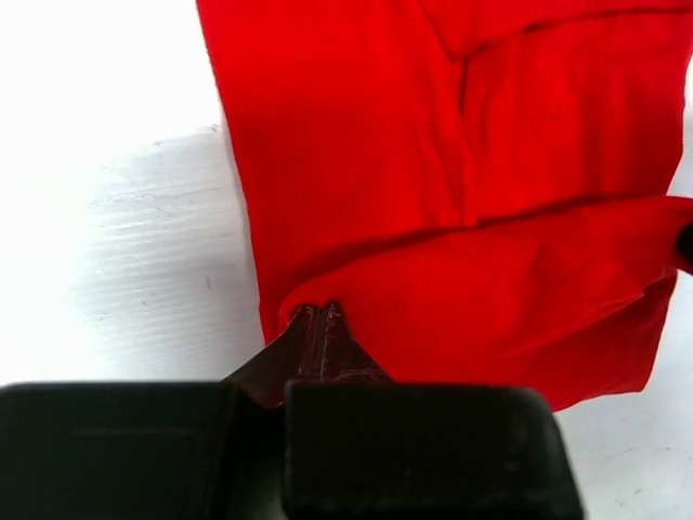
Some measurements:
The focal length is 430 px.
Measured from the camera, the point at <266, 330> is one hundred ninety millimetres away.
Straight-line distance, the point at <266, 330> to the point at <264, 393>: one hundred twenty millimetres.
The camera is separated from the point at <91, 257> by one hundred sixty-six millimetres.
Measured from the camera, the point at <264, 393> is seventy-two millimetres away.
